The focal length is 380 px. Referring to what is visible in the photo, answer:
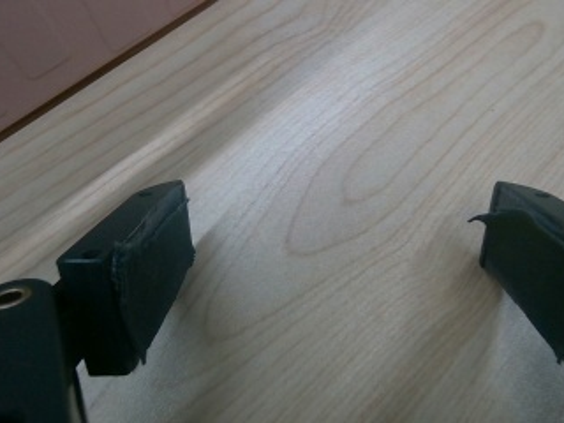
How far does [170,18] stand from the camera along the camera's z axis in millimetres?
141

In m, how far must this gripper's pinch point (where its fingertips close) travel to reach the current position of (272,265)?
0.022

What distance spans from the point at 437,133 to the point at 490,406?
0.262 ft

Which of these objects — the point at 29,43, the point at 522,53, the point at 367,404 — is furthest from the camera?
the point at 522,53

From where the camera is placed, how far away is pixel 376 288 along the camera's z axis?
0.102m

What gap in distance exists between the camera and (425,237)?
0.352ft

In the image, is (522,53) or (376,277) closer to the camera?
(376,277)

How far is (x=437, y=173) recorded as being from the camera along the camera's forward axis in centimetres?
11.5

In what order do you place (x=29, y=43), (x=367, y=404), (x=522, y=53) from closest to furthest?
(x=367, y=404)
(x=29, y=43)
(x=522, y=53)

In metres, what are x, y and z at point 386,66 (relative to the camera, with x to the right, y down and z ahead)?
(0.038, -0.052, 0.134)

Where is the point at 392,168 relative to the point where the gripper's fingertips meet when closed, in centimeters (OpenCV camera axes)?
(1.7, -2.1, 0.4)

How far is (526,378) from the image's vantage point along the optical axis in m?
0.091

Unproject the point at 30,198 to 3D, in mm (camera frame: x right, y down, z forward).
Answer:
(-74, -4, 118)

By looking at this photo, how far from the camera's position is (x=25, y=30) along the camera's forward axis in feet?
0.359

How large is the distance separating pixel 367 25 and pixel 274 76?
0.143 feet

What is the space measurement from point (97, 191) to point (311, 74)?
0.260 feet

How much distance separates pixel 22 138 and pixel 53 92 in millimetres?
18

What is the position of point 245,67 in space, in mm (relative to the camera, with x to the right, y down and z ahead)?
(-13, -51, 136)

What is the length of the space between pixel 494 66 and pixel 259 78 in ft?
0.277

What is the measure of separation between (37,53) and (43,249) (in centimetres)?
5.7

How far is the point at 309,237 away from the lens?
0.357 ft

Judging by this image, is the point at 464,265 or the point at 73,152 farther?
the point at 73,152

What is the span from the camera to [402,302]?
0.328ft

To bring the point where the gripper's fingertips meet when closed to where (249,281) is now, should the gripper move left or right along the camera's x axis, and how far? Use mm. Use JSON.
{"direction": "left", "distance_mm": 26}

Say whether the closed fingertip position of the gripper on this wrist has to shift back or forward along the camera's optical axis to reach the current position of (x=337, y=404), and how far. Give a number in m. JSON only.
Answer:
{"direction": "back", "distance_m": 0.022}

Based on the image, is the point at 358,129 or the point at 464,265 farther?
the point at 358,129

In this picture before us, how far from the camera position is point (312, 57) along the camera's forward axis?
0.137 meters
